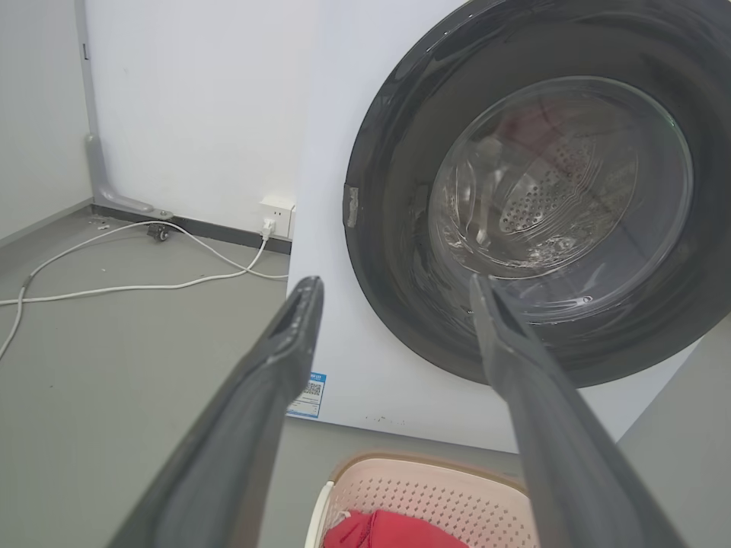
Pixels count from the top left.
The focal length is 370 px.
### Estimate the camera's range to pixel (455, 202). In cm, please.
About 45.7 cm.

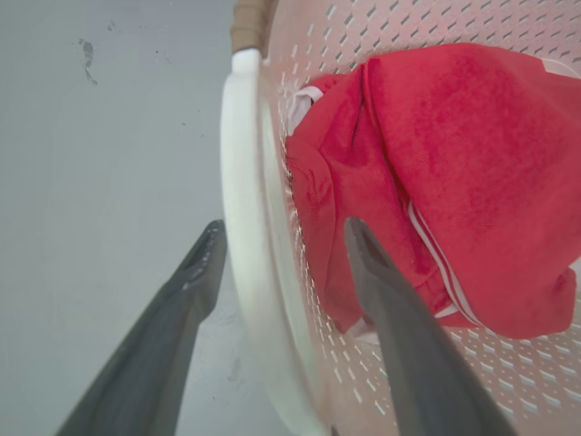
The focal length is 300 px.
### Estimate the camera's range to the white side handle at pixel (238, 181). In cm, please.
About 7.9 cm.

